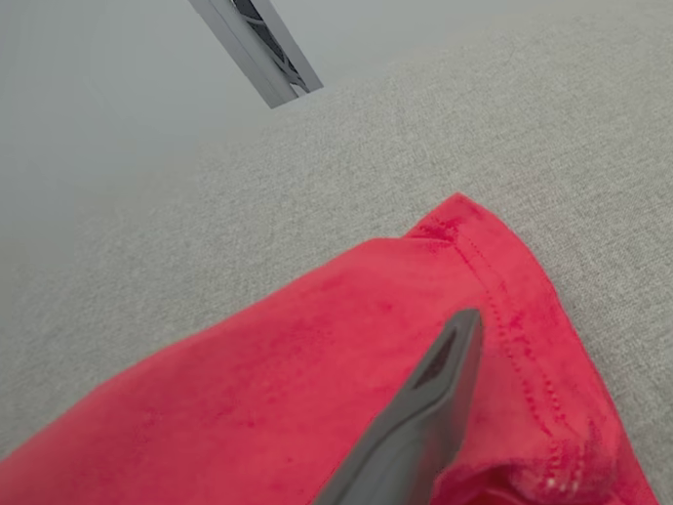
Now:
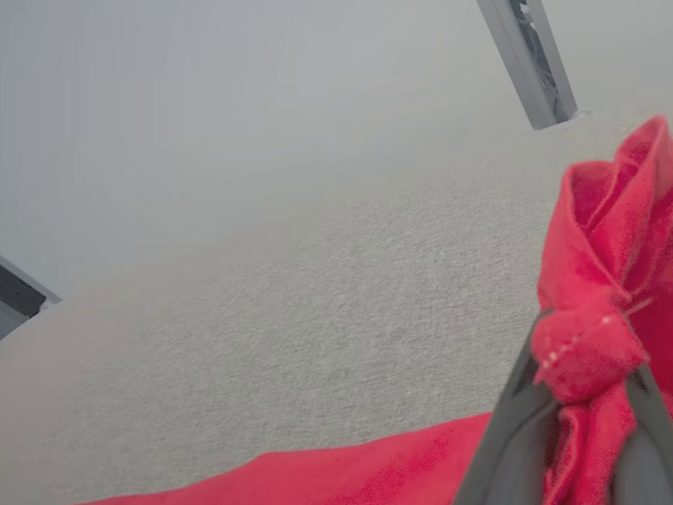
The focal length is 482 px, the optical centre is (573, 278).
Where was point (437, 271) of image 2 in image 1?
[107, 258]
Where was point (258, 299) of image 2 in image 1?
out of view
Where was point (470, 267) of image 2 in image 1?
[145, 245]
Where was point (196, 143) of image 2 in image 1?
out of view
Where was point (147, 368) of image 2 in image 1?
out of view
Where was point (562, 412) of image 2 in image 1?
moved
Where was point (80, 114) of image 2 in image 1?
out of view
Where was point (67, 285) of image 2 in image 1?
out of view
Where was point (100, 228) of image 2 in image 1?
out of view
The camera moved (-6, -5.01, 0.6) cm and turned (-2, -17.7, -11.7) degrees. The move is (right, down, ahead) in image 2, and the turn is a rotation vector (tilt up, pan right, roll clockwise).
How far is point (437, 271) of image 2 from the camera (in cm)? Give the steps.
Same point in image 1: (107, 258)
Lens distortion: too large to triangulate
Depth ≈ 26.8 cm
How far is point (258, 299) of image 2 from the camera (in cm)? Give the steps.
Same point in image 1: out of view, so can't triangulate
Depth ≈ 31.2 cm
